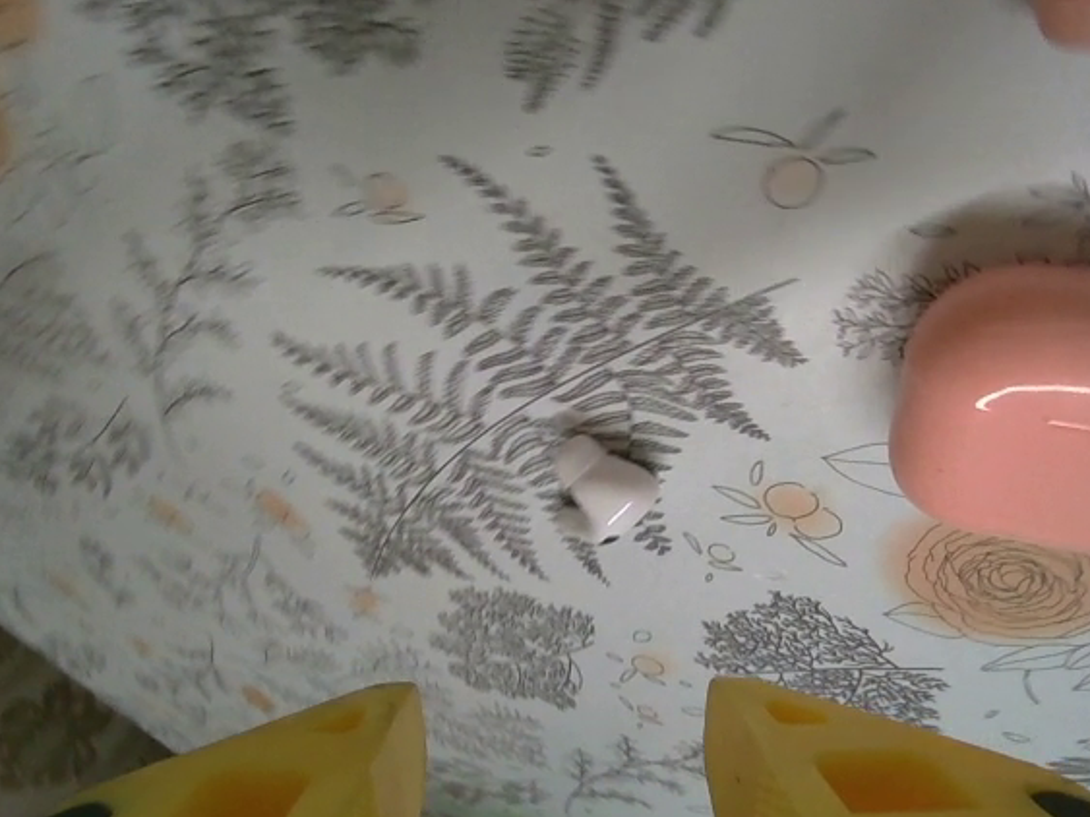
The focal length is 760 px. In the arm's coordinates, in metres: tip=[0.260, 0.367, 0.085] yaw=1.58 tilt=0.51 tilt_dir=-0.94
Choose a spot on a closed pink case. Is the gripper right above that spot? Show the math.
Closed pink case: pixel (1044, 436)
Spot straight below the gripper: (713, 384)
Error right in the picture: about 0.048 m
Error up in the picture: about 0.020 m, ignoring height (the point only appears below the landing spot because of the viewpoint)
Picture right, in the arm's axes = (cos(yaw), sin(yaw)) = (cos(1.58), sin(1.58)) = (-0.009, 1.000)
Picture up, in the arm's axes = (-sin(yaw), cos(yaw)) = (-1.000, -0.009)
Move = error right * picture right + error up * picture up = 0.048 * (-0.009, 1.000) + 0.020 * (-1.000, -0.009) = (-0.020, 0.048) m
New position = tip + move = (0.260, 0.367) + (-0.020, 0.048) = (0.240, 0.415) m
Distance to move = sqrt((-0.020)^2 + 0.048^2) = 0.052 m
Lined up (within 0.02 m)? 0.052 >= 0.02, so no
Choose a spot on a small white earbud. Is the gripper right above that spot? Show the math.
Small white earbud: pixel (605, 488)
Spot straight below the gripper: (713, 384)
Error right in the picture: about -0.016 m
Error up in the picture: about -0.023 m
Picture right, in the arm's axes = (cos(yaw), sin(yaw)) = (cos(1.58), sin(1.58)) = (-0.009, 1.000)
Picture up, in the arm's axes = (-sin(yaw), cos(yaw)) = (-1.000, -0.009)
Move = error right * picture right + error up * picture up = -0.016 * (-0.009, 1.000) + (-0.023) * (-1.000, -0.009) = (0.023, -0.016) m
New position = tip + move = (0.260, 0.367) + (0.023, -0.016) = (0.283, 0.351) m
Distance to move = sqrt(0.023^2 + (-0.016)^2) = 0.028 m
Lined up (within 0.02 m)? 0.028 >= 0.02, so no
